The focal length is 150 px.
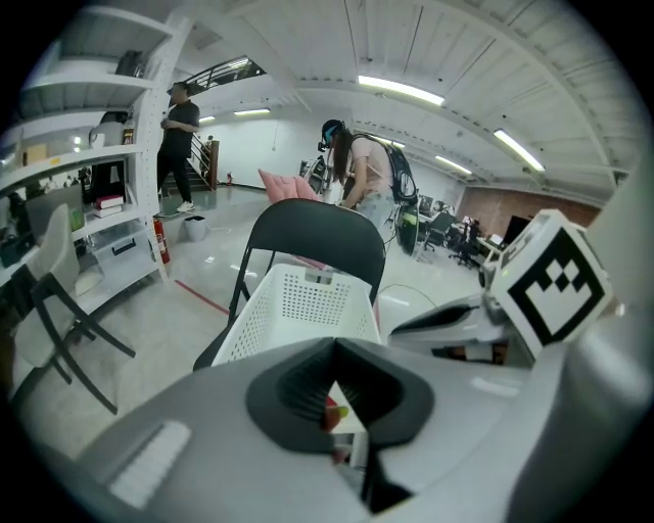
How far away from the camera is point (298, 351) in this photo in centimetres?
7.8

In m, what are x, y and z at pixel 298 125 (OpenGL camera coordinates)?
(-0.860, 3.582, -3.222)

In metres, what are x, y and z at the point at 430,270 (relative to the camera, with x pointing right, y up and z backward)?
(1.677, -0.156, -2.344)

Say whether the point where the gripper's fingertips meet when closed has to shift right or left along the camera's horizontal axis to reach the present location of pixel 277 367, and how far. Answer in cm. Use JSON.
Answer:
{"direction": "left", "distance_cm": 3.6}

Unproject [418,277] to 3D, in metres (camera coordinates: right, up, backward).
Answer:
(1.214, -0.230, -1.982)

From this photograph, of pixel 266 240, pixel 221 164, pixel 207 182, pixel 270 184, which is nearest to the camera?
pixel 266 240

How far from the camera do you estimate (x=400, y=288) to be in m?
1.634

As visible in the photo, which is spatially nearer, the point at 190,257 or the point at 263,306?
the point at 263,306

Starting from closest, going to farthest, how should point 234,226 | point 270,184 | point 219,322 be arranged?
point 219,322
point 270,184
point 234,226

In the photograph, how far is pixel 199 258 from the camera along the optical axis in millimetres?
1260

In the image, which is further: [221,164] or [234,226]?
[221,164]

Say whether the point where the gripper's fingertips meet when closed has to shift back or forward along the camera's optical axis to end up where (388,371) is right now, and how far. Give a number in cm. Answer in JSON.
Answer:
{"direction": "back", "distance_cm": 4.6}

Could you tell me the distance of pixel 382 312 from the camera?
1245 millimetres

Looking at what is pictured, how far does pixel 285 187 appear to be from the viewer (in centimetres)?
118.6

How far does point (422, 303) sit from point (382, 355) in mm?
1715

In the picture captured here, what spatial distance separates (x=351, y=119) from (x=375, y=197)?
161.42 inches

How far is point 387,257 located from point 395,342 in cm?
232.8

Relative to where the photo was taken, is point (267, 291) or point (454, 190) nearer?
point (267, 291)

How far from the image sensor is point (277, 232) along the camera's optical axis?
466 mm

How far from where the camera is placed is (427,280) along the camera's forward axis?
6.498ft

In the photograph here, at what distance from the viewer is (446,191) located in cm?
432.0

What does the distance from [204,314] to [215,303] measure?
10.6 cm

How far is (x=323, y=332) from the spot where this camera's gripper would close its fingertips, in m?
0.414

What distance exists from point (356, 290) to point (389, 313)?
99.0 centimetres

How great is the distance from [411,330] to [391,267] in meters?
2.076

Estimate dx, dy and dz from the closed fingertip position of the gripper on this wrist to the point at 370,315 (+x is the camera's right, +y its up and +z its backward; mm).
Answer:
(76, -64, -208)

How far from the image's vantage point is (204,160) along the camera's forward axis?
2822 mm
